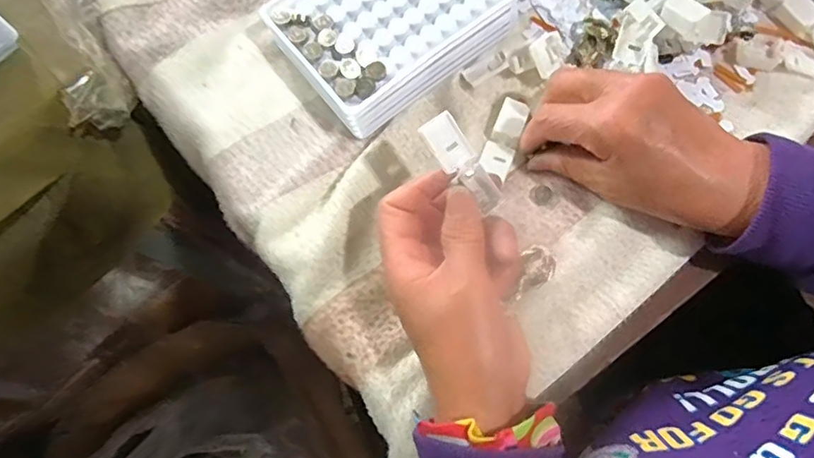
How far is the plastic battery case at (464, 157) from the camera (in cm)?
28.1
